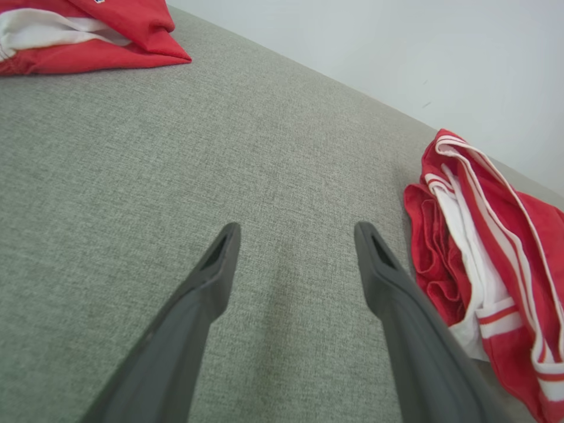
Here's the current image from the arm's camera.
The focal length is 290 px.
which farther the surface at [180, 84] vs the surface at [219, 50]: The surface at [219, 50]
the surface at [88, 297] observed depth: 110 millimetres
3D distance between the surface at [88, 297] and the surface at [219, 50]: 254 millimetres
d(the surface at [119, 234], the surface at [180, 84]): 130 millimetres
the surface at [96, 94] z distance from camera: 172 millimetres
the surface at [530, 87] camera depth: 532 millimetres
